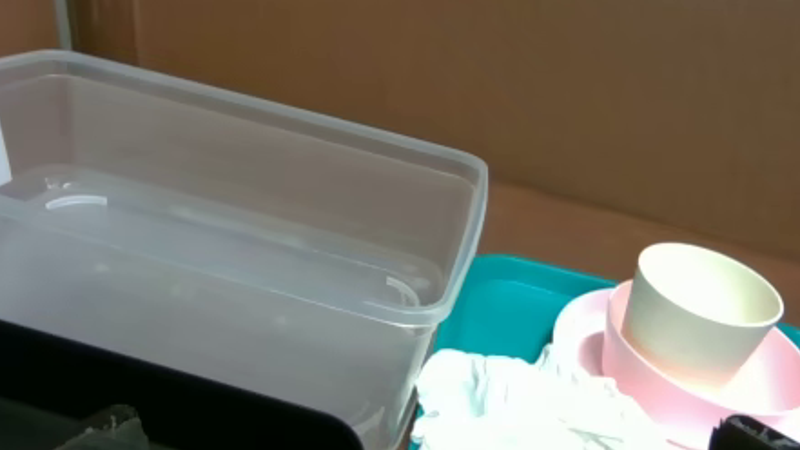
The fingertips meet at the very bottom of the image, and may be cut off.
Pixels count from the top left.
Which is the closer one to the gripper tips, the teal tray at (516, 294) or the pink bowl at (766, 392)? the pink bowl
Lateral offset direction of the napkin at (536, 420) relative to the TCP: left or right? right
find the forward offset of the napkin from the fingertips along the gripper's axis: 0.138 meters
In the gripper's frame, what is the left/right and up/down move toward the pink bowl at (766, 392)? right by 0.182 meters; down by 0.147 meters
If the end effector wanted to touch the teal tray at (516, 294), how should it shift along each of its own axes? right by 0.062 meters; down by 0.164 meters; forward by 0.304 meters
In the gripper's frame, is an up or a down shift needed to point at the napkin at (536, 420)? down
